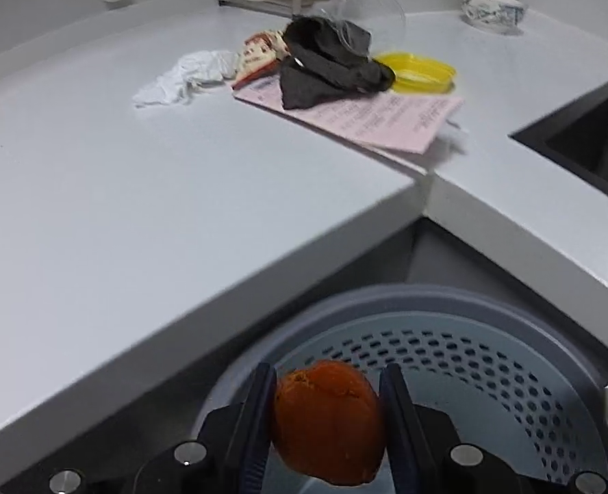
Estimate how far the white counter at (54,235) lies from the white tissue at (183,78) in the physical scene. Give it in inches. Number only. 7.3
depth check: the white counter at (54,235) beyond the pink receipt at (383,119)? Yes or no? No
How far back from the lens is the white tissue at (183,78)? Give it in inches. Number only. 13.0
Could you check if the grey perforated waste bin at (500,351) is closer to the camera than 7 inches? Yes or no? No
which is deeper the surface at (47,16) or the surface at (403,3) surface at (403,3)
